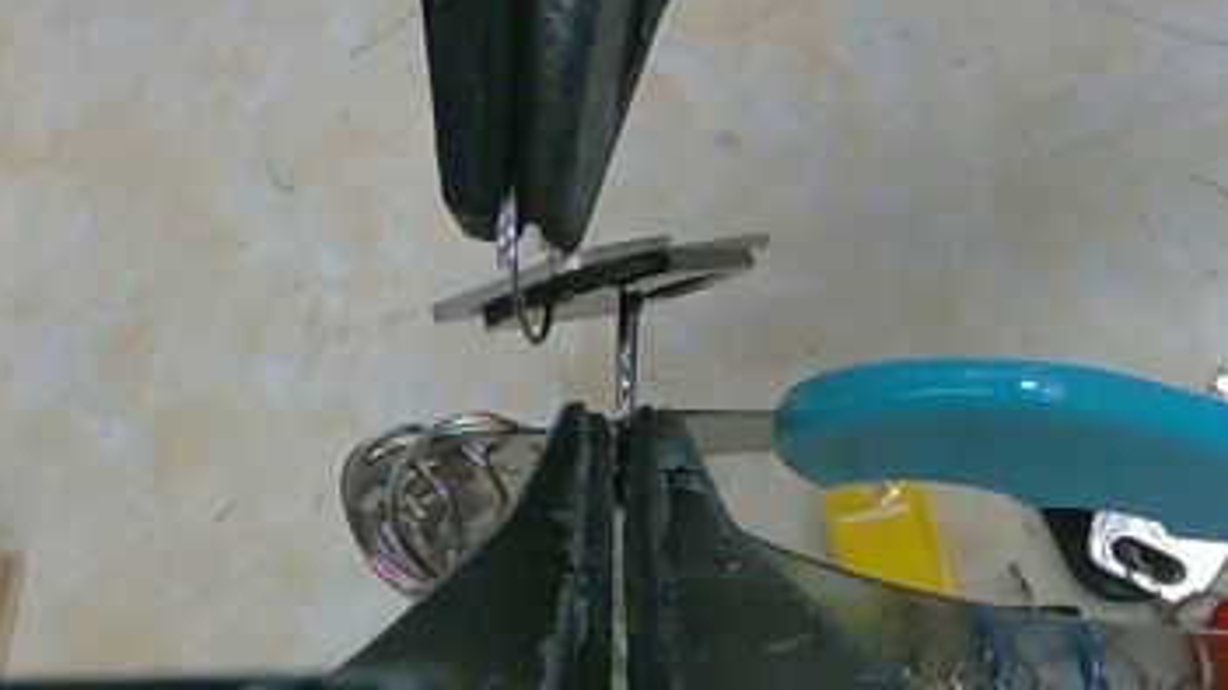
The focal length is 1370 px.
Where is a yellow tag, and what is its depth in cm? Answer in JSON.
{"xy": [876, 523], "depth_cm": 29.0}
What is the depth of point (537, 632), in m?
0.087
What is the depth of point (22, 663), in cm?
37.5
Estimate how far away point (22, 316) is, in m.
0.436
